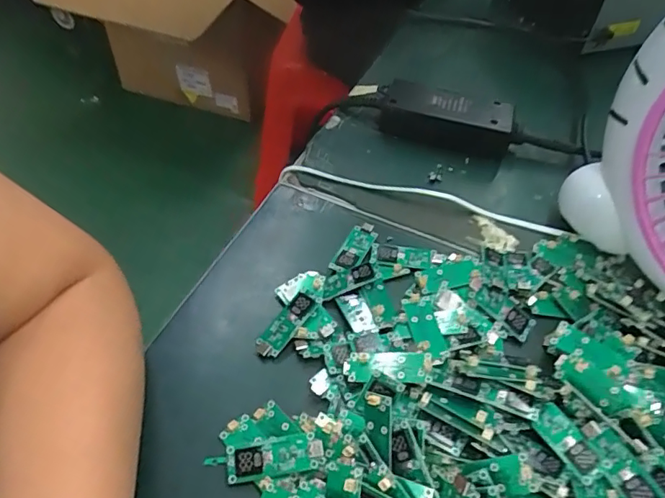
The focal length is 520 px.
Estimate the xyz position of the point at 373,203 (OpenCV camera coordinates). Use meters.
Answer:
(0.033, -0.037, 0.417)

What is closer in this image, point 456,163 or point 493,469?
point 493,469

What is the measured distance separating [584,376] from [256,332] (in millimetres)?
202

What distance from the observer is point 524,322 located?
0.342m

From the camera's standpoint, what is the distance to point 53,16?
1.738 m

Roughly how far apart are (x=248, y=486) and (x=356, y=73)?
2.405 ft

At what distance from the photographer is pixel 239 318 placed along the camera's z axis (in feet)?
1.137

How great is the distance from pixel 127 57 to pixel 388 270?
1.489m

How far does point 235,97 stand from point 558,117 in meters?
1.210

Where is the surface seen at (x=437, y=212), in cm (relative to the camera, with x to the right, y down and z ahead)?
(8.4, -2.9, 41.0)

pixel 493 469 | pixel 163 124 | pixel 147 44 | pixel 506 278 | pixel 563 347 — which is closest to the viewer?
pixel 493 469

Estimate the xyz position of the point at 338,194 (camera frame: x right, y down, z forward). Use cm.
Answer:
(0.5, -4.4, 42.1)

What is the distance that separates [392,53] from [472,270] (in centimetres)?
40.9

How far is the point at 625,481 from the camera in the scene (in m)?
0.266

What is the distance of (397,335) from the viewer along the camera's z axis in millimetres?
332

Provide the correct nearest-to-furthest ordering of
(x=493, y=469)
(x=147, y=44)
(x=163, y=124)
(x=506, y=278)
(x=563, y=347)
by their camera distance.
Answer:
(x=493, y=469) < (x=563, y=347) < (x=506, y=278) < (x=147, y=44) < (x=163, y=124)

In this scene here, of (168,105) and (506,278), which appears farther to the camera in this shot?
(168,105)

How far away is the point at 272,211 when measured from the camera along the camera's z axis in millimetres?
408

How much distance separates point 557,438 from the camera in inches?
11.23

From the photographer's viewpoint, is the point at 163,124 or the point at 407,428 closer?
the point at 407,428

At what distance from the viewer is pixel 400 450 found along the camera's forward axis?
0.266 metres

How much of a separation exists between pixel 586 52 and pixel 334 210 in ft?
1.177

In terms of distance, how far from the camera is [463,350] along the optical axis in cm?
31.9
